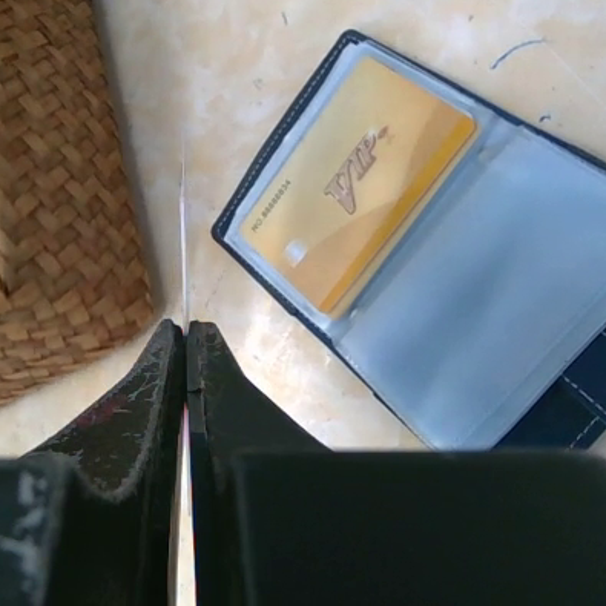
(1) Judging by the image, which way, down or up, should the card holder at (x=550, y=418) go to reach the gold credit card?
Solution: up
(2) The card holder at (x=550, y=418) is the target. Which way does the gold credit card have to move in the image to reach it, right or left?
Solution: right
